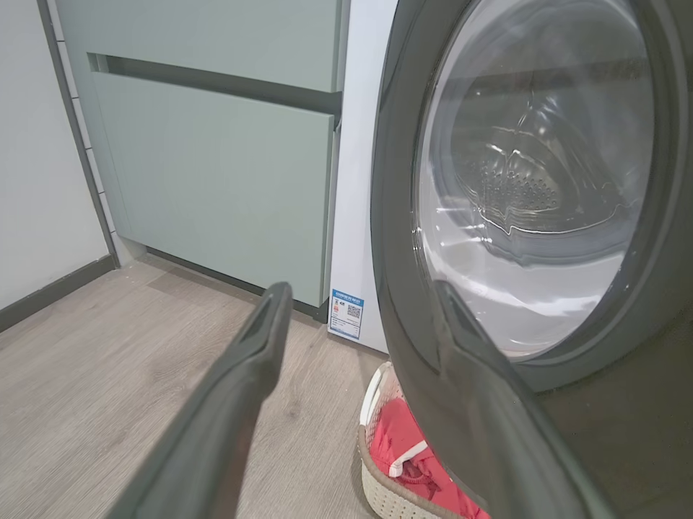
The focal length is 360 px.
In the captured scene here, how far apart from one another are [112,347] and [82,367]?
0.210ft

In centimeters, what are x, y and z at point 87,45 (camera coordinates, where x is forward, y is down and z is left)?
(64.5, -38.9, 47.1)

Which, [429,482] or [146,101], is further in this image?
[146,101]

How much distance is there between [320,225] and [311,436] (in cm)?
36.2

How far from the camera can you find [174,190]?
2.474ft

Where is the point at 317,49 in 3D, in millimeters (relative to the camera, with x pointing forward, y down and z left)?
(475, -285, 39)

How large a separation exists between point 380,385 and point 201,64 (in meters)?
0.568

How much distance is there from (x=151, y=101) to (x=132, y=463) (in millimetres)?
611

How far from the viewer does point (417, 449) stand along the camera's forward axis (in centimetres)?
48.9

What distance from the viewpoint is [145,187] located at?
789mm

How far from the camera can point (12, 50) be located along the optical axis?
2.026 ft

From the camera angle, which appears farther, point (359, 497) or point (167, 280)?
point (167, 280)

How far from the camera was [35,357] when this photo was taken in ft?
2.387

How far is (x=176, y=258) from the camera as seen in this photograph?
3.157 ft

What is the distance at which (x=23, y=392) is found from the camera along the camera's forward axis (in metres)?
0.660

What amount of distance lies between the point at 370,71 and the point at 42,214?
0.761 metres

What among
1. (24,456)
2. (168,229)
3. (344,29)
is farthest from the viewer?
(168,229)

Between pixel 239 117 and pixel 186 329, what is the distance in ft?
1.612

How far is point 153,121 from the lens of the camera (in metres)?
0.675

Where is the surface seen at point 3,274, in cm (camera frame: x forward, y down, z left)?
(75.1, 3.1, 70.7)

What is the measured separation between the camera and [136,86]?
2.123 ft

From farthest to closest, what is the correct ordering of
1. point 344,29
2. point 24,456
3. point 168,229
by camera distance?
point 168,229
point 24,456
point 344,29

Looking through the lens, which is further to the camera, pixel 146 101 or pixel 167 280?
pixel 167 280
